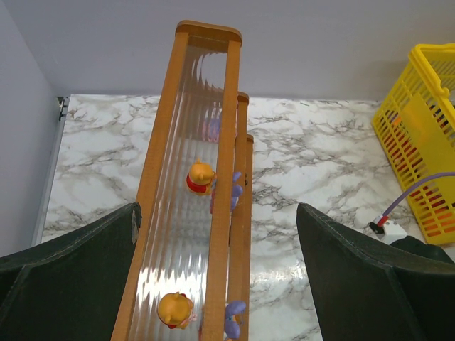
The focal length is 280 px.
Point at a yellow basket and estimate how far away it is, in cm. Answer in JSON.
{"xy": [414, 120], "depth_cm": 65.4}
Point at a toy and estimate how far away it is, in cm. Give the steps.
Location: (175, 314)
Opposite edges: (164, 323), (188, 299)
Span in pixels = sqrt((188 - 164)^2 + (323 - 299)^2) = 34 px
Actual span: about 2.6 cm
Depth = focal length * actual span / span in pixels = 280 * 2.6 / 34 = 21.4 cm
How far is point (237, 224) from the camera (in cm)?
44.8
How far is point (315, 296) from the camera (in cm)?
11.8
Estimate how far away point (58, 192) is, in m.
0.59
